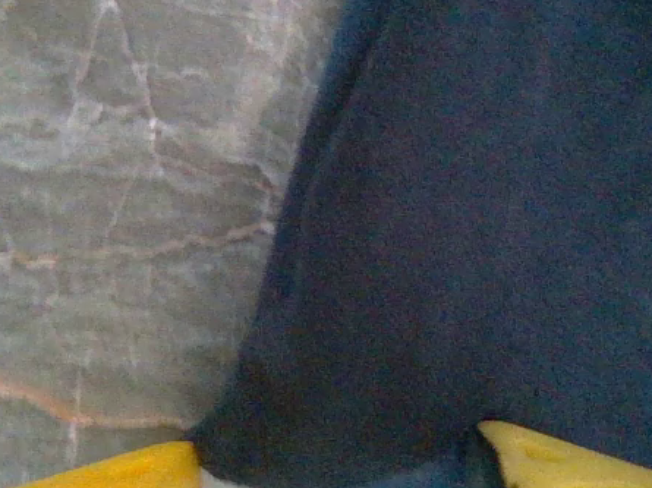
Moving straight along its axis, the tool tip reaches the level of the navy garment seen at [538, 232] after 2.2 cm.
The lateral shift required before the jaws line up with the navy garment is 3.6 cm to the right.
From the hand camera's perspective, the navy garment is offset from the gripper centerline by 3.0 cm up.
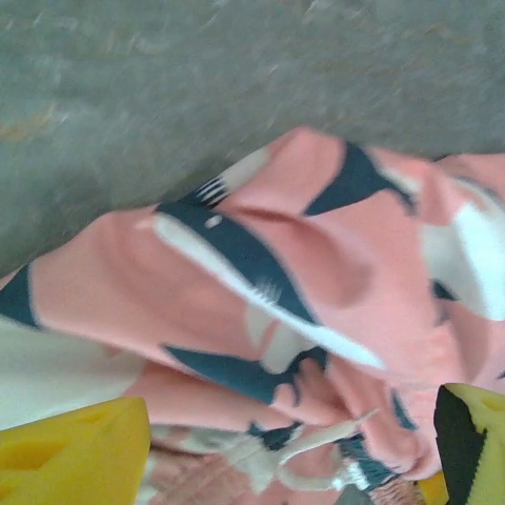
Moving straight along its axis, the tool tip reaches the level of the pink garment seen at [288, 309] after 5.7 cm.
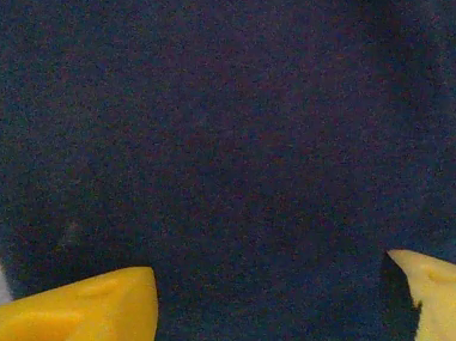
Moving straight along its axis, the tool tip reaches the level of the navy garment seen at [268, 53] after 2.4 cm.
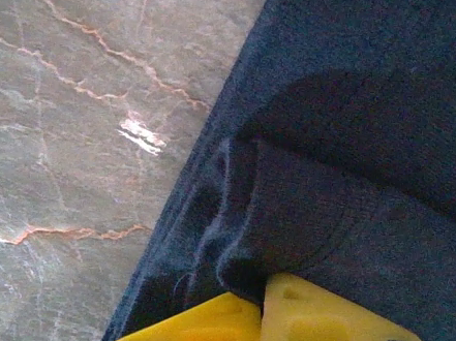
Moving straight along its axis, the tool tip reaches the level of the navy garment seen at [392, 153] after 0.6 cm.
